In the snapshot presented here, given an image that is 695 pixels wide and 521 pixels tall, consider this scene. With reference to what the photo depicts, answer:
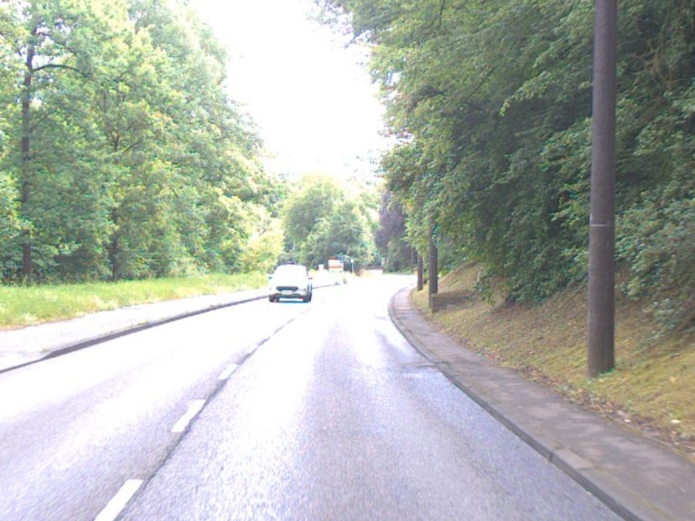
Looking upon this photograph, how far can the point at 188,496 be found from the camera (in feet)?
30.4

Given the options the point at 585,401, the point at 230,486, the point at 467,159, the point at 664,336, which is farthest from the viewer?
the point at 467,159

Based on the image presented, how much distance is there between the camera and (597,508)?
351 inches

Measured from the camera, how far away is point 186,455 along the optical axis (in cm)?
1138

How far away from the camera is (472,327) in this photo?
31775 mm

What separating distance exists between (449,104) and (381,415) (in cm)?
1489

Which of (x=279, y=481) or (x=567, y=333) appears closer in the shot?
(x=279, y=481)

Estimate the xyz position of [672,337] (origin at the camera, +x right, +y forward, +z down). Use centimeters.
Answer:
(412, 1719, 93)

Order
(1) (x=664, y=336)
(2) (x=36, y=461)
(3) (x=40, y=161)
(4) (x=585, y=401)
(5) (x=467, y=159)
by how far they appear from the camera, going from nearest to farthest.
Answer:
(2) (x=36, y=461), (4) (x=585, y=401), (1) (x=664, y=336), (5) (x=467, y=159), (3) (x=40, y=161)

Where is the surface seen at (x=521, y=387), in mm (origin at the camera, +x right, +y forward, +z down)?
(2160, 16879, 1512)

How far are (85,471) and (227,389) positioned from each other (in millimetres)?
7365

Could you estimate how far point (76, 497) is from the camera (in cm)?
918

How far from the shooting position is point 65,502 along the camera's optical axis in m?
8.95

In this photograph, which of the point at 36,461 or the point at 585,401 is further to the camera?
the point at 585,401

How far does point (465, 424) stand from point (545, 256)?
15.8 m

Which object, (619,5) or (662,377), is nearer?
(662,377)

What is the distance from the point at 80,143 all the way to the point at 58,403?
151ft

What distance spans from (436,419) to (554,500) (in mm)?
5236

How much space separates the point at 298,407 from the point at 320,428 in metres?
2.03

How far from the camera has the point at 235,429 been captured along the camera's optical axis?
43.2 feet

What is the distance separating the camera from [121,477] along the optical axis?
10.0 m

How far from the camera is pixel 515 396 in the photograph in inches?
622

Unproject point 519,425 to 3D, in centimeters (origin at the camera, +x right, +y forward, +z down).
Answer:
(169, 1330, 154)
